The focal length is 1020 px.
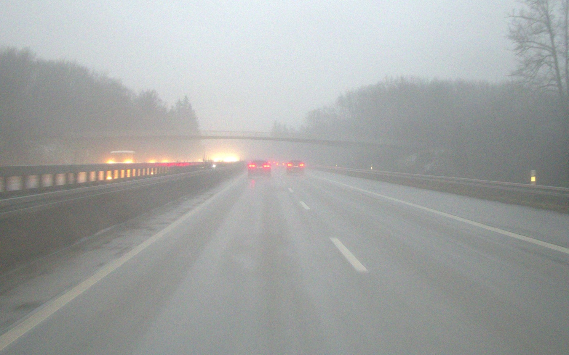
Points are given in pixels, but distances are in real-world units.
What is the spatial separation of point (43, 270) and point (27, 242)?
0.70 meters

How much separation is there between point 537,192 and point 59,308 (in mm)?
28861

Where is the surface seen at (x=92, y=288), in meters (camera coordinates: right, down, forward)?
(-2.24, 1.35, 11.99)

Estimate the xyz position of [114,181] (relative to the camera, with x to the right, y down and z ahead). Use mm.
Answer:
(-4653, 199, 28092)

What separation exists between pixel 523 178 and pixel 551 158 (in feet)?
4.02

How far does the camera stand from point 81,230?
16.3m

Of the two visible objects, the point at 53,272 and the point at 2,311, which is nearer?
the point at 2,311

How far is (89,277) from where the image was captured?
12747 millimetres

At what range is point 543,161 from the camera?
36.8 metres

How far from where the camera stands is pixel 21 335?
8744mm

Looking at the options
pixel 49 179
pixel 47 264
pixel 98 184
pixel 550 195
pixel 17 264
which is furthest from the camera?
pixel 550 195

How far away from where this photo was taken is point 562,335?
352 inches

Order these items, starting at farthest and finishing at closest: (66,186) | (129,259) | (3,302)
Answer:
1. (66,186)
2. (129,259)
3. (3,302)

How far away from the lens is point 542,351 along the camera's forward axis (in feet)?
27.1

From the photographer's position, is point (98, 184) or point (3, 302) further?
point (98, 184)

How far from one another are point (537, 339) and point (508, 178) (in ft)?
94.2

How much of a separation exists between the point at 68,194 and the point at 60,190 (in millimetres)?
970

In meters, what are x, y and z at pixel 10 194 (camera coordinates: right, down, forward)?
(-4.63, 0.35, 17.30)

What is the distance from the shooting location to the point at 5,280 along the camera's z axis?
11403 millimetres

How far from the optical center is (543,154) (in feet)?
120

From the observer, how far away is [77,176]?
22.7 meters

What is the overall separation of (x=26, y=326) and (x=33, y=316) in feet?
2.40

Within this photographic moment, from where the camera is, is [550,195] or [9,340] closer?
[9,340]
